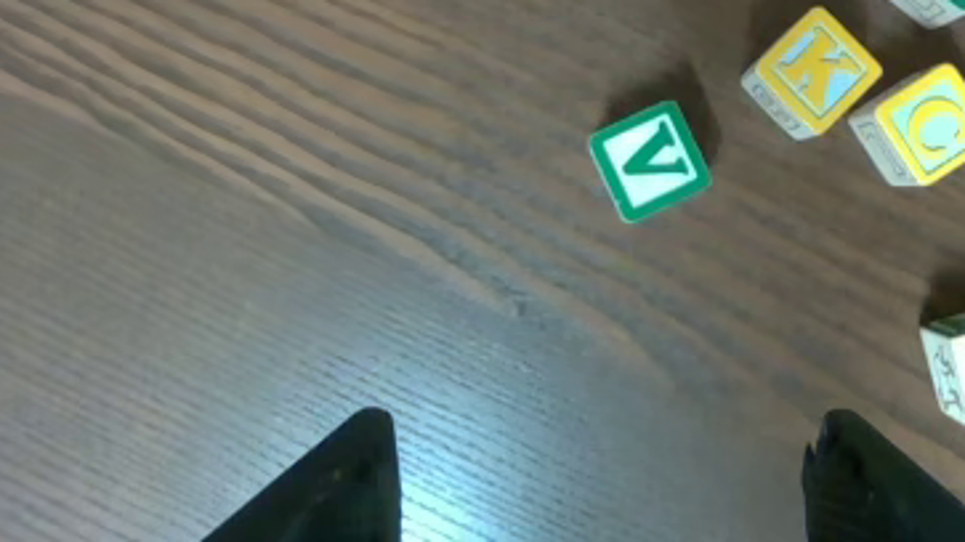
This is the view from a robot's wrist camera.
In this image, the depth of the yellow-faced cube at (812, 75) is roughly 27.1 centimetres.
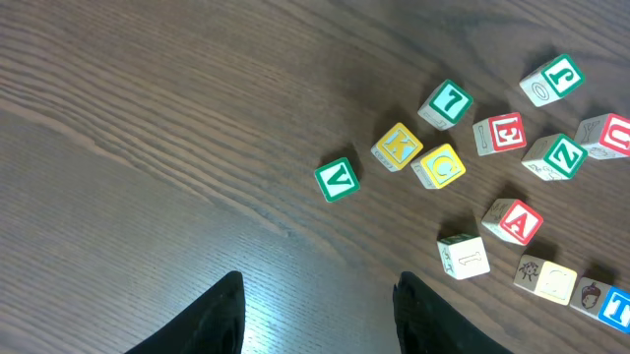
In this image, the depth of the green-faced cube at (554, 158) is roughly 27.2 centimetres.
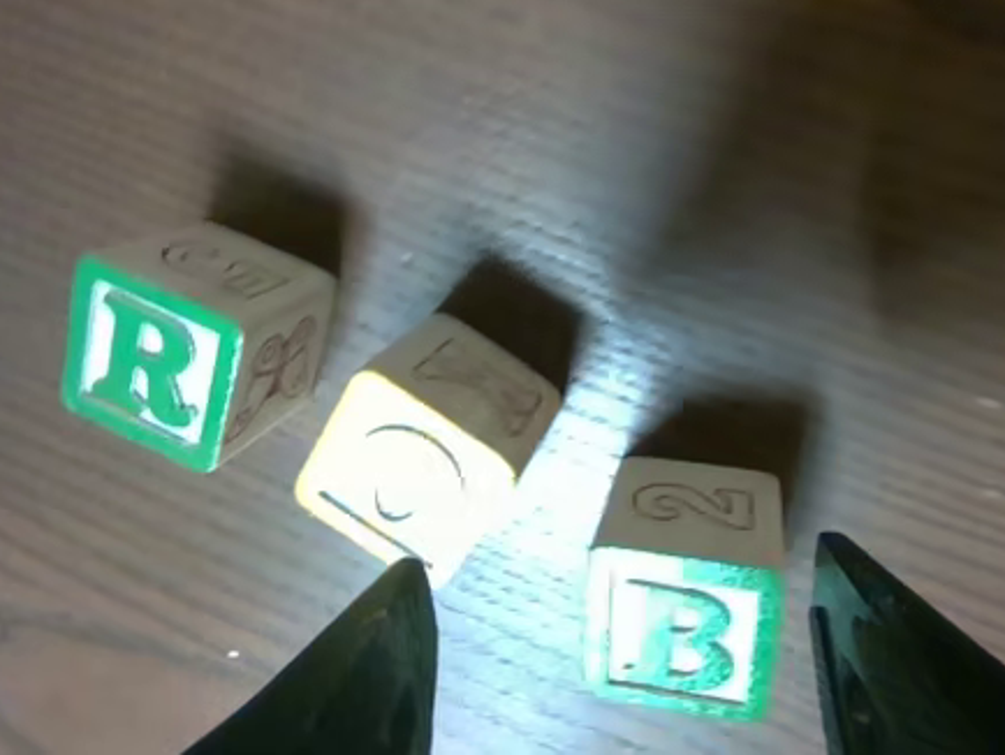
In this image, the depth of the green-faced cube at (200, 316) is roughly 11.6 centimetres.
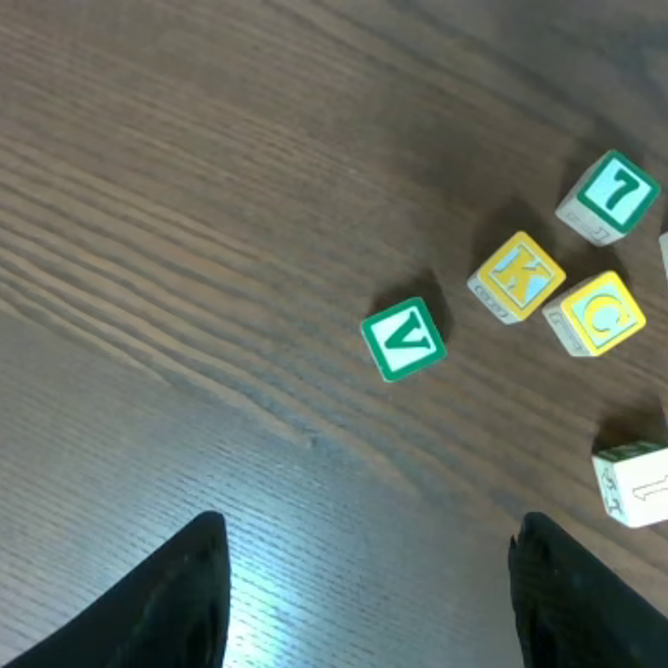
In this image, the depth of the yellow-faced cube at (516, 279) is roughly 27.1 centimetres.
